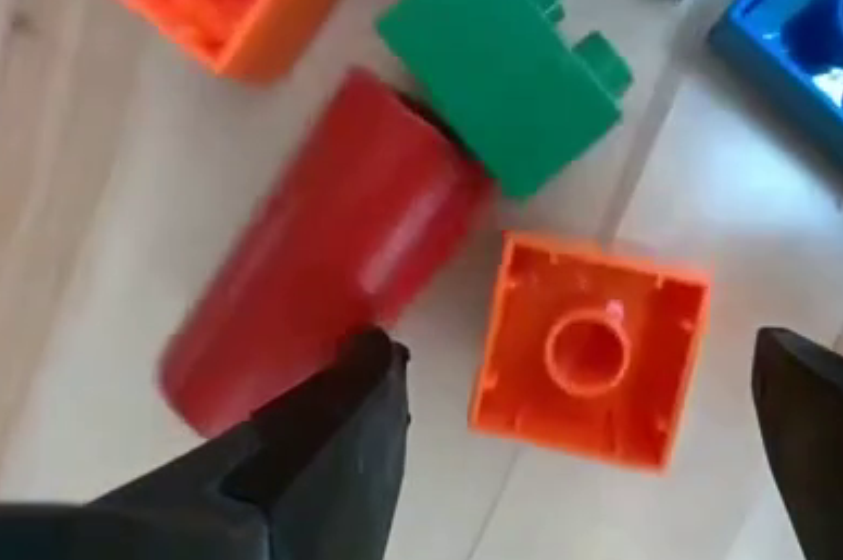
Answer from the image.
Trading the positions of the orange block at 596,328 and the red cylinder at 379,198, which of them, the orange block at 596,328 or the red cylinder at 379,198, moves to the left? the orange block
Which side of the orange block at 596,328, right or left in the camera view, faces away from the red cylinder at 379,198? right
